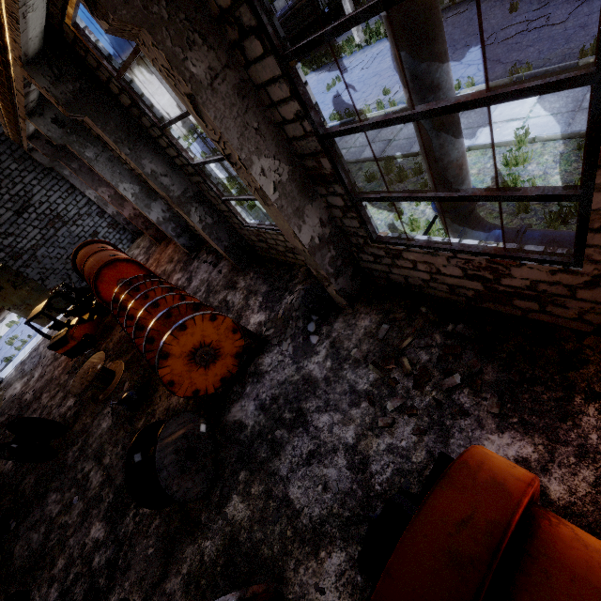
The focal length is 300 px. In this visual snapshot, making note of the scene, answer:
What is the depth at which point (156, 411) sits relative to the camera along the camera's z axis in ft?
26.7

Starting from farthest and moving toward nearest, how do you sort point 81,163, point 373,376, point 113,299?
point 81,163
point 113,299
point 373,376

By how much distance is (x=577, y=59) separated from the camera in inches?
320

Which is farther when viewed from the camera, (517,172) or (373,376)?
(517,172)

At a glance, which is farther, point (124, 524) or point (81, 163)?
point (81, 163)

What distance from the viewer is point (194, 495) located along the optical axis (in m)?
5.43

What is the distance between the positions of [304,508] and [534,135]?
9388 mm

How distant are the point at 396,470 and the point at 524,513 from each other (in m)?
2.34

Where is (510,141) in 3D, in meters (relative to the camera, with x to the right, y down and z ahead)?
(5.23, -3.97, 7.49)

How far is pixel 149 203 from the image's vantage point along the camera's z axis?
11.4 meters

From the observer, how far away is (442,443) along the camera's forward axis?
4.33m

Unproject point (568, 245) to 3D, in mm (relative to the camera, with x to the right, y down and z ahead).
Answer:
(4025, -825, 4512)

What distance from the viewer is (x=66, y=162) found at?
1307 centimetres

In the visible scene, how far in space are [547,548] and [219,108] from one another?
5.20 m

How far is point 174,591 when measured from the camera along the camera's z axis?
511cm

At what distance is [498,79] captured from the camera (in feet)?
31.3

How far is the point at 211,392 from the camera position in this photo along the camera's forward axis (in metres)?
6.82

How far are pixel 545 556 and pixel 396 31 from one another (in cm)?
500

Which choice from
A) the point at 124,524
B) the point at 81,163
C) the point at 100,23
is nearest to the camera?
the point at 100,23

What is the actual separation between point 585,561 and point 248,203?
14.6m

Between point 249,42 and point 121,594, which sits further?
point 121,594

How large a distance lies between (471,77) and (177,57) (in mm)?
10523

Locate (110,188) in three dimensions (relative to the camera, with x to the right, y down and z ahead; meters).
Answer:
(-9.05, -5.34, 14.30)
